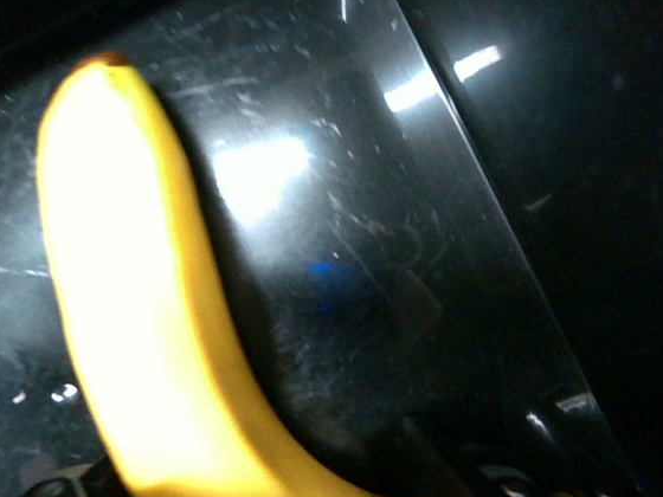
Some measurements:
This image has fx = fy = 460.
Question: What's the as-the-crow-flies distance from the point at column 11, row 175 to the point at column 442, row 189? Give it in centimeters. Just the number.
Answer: 14.1

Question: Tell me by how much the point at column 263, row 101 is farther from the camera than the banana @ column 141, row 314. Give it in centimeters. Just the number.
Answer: 2.3

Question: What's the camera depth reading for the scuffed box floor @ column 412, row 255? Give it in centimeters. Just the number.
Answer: 14.5

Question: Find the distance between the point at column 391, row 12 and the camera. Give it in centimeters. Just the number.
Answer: 14.1

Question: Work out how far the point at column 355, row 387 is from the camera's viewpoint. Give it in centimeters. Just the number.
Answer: 14.8

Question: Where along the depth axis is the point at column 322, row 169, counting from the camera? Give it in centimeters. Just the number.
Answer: 14.5

